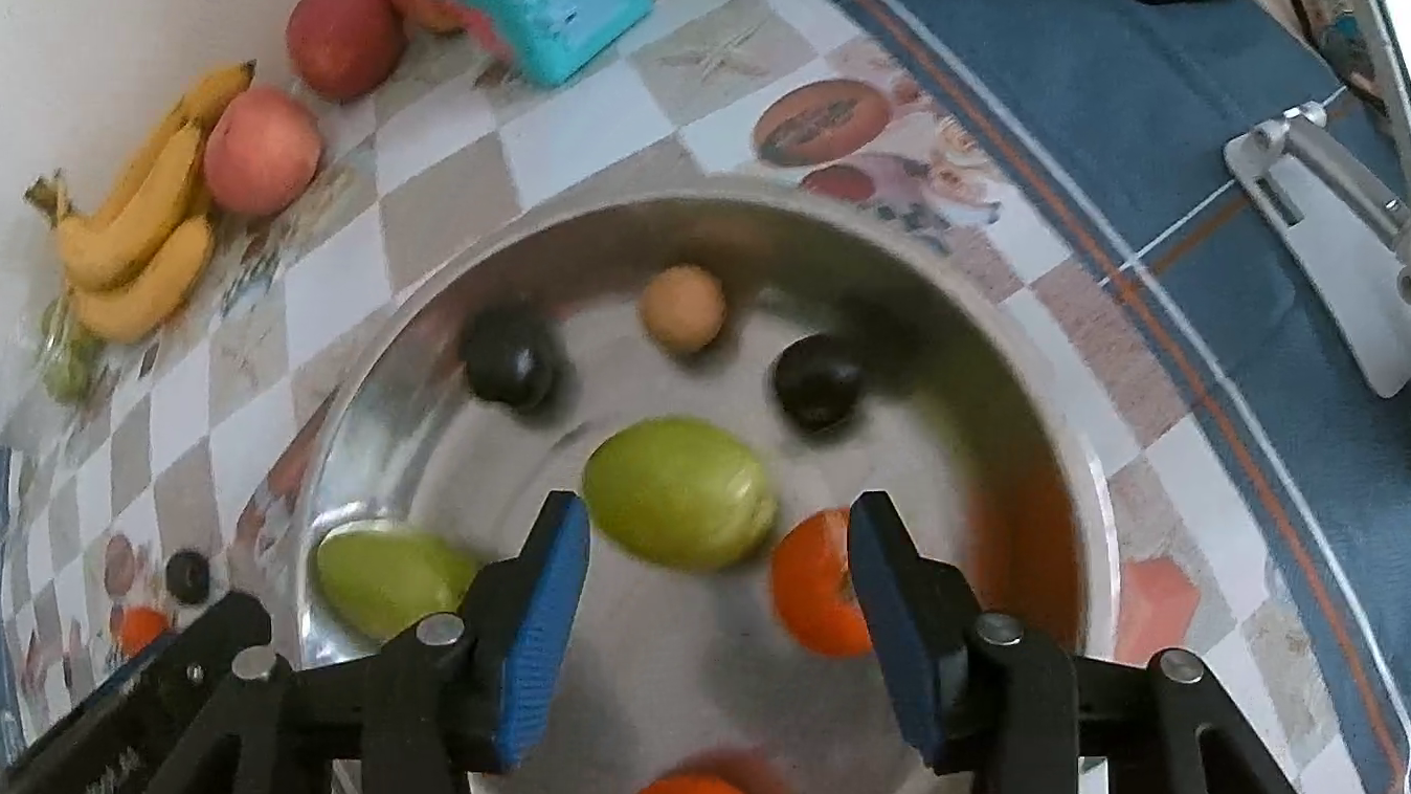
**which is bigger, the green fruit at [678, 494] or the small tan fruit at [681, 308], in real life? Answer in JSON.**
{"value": "green fruit"}

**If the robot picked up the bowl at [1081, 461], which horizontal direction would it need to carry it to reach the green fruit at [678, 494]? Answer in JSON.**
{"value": "left"}

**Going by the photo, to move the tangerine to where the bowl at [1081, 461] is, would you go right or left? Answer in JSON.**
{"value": "right"}

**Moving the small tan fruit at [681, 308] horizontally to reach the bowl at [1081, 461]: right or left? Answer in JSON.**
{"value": "right"}

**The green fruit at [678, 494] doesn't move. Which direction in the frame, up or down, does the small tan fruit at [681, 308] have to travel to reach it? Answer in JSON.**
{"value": "down"}

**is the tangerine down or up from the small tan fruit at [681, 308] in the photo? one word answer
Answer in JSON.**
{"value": "down"}

